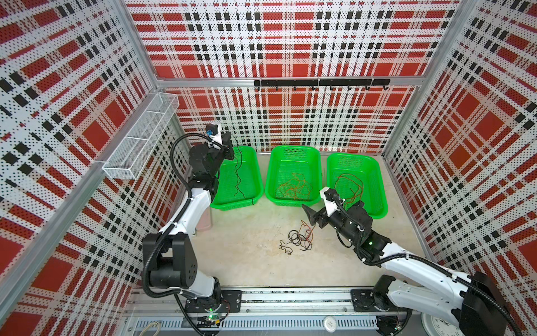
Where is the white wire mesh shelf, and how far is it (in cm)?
(146, 130), 79.8 cm
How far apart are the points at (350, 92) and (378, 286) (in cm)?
81.6
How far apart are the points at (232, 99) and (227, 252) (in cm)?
71.4
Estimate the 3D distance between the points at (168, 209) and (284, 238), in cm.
61.0
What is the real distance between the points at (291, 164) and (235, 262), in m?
0.592
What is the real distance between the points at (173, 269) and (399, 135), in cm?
118.4
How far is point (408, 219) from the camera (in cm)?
99.6
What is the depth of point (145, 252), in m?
0.431
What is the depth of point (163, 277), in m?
0.441
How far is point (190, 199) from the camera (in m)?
0.549
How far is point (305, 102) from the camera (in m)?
1.026
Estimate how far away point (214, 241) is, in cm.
90.0
